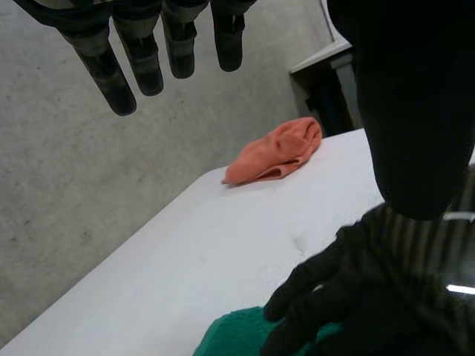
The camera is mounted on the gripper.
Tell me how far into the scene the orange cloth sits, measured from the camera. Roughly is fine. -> 63 centimeters from the camera.
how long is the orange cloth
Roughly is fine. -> It's 26 centimeters long.
